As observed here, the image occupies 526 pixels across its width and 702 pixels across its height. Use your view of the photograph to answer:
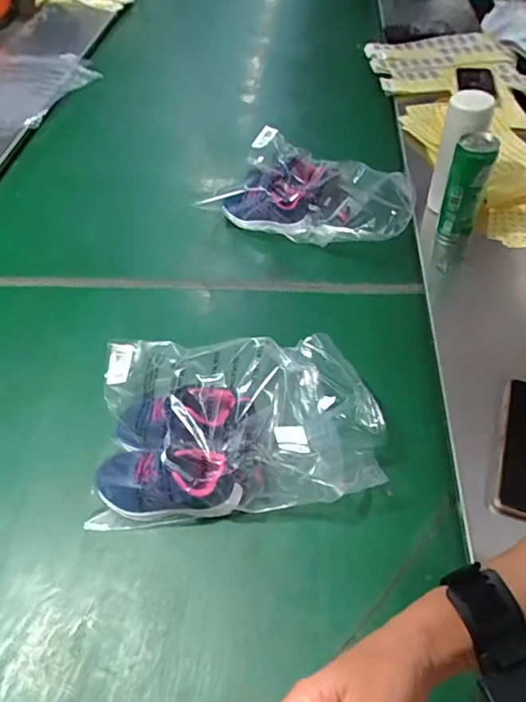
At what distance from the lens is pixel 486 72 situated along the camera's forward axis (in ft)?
3.702

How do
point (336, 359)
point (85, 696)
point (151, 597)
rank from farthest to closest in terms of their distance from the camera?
1. point (336, 359)
2. point (151, 597)
3. point (85, 696)

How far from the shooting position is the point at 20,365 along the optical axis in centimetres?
70.5

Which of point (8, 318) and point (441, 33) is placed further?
point (441, 33)

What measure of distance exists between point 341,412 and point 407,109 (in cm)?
77.7

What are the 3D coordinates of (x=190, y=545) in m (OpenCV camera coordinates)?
(-0.075, 0.201, 0.539)

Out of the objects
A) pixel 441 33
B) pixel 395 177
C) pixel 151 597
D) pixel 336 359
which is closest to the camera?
pixel 151 597

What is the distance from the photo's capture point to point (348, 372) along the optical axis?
0.567 m

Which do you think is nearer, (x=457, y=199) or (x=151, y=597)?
(x=151, y=597)

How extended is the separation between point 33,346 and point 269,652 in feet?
1.639

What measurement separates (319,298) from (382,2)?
127.1 cm

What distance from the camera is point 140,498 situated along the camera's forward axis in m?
0.541

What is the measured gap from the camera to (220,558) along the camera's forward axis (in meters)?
0.531

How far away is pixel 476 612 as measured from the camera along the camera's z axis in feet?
1.065

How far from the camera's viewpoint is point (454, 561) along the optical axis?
522 millimetres

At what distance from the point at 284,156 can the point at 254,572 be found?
0.653 m

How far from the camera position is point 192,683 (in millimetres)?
457

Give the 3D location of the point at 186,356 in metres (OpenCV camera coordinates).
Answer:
(-0.094, 0.007, 0.634)

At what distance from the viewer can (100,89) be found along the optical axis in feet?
4.140

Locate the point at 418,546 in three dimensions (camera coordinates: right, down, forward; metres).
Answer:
(0.158, 0.199, 0.530)

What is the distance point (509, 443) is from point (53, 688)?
1.593 ft

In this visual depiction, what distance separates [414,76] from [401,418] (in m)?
0.866

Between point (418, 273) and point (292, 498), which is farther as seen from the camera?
point (418, 273)
